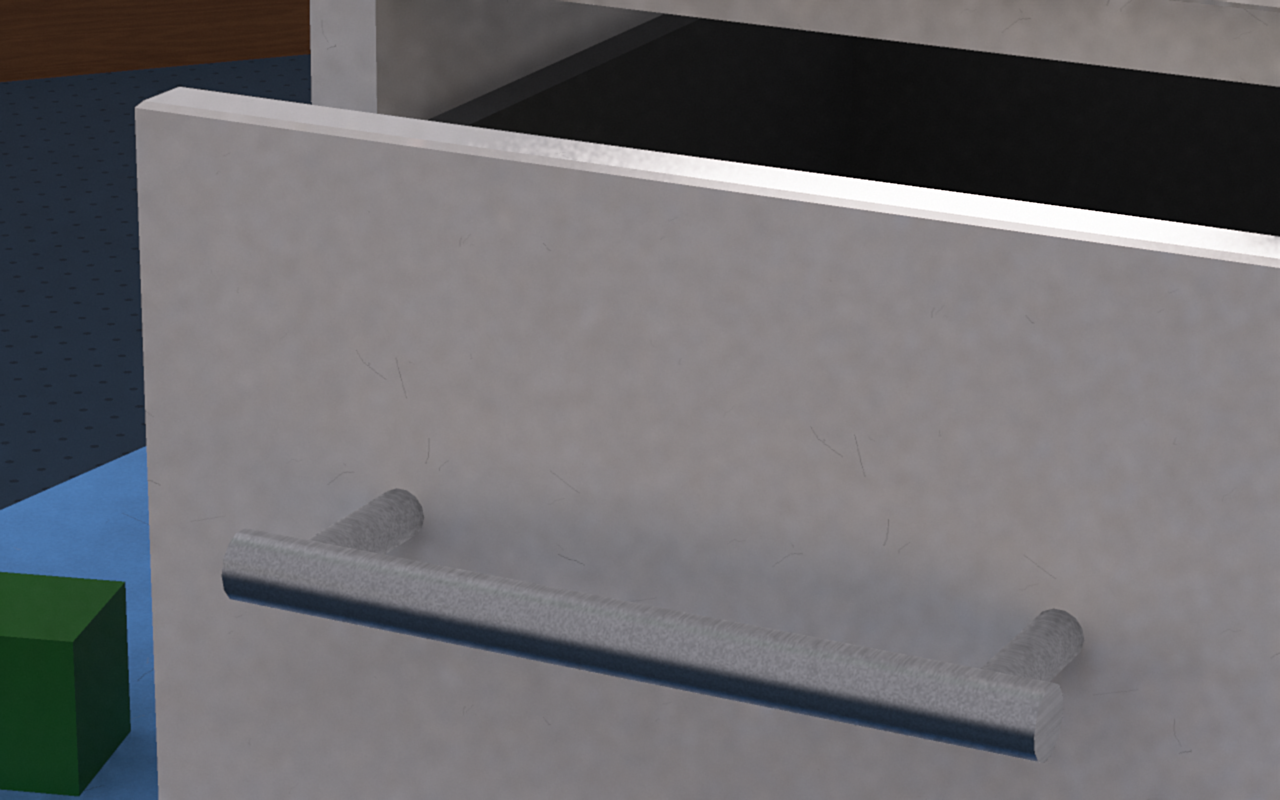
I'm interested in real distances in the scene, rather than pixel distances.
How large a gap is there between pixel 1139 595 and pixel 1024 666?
0.023 metres

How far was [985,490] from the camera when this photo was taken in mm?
544

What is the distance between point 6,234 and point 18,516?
2713mm

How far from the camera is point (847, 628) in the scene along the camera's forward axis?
56.1 centimetres

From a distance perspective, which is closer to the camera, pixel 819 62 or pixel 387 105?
pixel 387 105

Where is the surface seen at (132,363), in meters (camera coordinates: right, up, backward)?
(-0.411, 0.030, -3.121)

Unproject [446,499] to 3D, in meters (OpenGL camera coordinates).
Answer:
(-0.029, -0.015, -0.586)

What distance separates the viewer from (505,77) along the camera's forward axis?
71.4 centimetres

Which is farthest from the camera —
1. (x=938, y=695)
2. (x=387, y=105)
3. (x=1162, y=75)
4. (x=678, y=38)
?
(x=1162, y=75)

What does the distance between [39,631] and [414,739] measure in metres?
0.094

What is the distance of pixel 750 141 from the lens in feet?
2.552

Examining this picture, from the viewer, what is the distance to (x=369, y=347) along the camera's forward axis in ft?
1.918

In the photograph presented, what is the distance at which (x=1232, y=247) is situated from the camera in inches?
20.49

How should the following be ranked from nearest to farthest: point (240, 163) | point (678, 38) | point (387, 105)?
point (240, 163) → point (387, 105) → point (678, 38)

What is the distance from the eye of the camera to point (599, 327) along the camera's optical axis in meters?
0.565

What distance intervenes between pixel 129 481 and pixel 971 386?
32.2 centimetres

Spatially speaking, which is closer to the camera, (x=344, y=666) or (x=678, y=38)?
(x=344, y=666)

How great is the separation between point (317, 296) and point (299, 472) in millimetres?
29

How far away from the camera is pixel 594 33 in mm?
745

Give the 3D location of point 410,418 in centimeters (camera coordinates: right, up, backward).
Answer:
(-3.5, -0.3, -58.5)

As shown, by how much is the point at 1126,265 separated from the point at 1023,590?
0.169 ft

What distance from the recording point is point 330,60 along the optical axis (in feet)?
2.211
